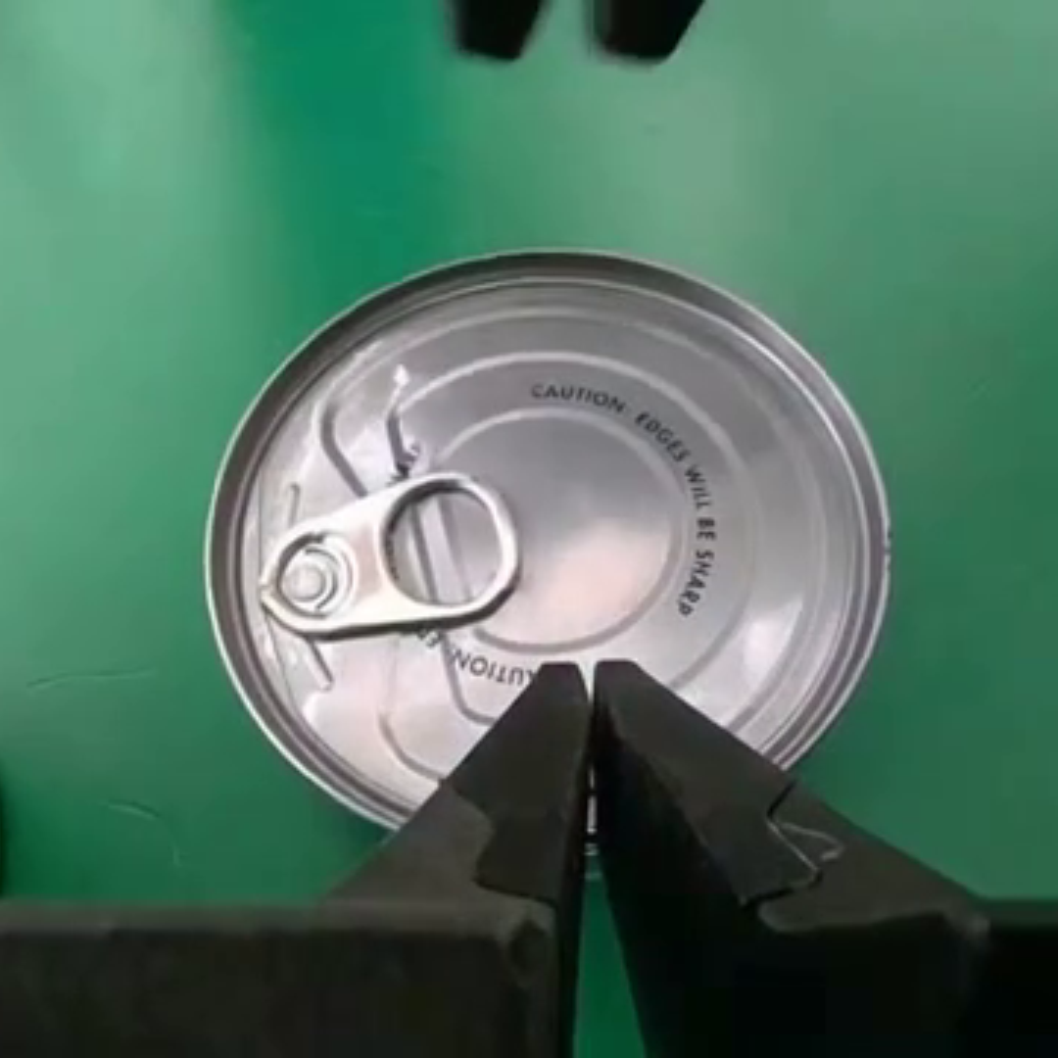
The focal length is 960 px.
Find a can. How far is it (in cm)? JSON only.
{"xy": [551, 474], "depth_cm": 12.2}
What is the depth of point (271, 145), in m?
0.229
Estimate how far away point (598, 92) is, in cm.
22.4
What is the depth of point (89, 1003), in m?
0.035
